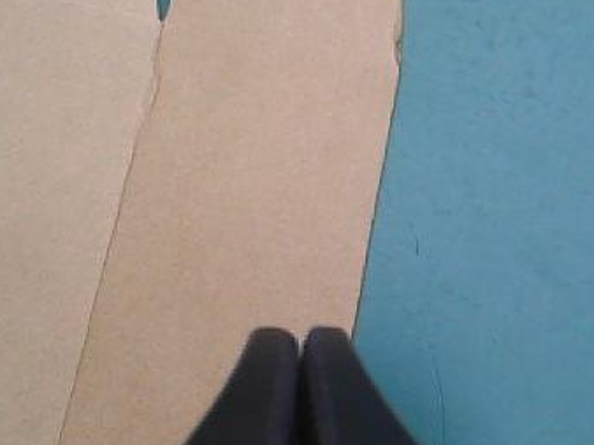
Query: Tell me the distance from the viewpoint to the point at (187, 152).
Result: 342 mm
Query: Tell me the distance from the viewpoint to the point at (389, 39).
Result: 345 mm
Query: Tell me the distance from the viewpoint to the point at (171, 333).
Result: 330 mm
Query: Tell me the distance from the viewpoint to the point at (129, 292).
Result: 334 mm
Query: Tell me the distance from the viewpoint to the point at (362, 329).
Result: 327 mm
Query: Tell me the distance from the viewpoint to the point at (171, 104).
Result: 346 mm
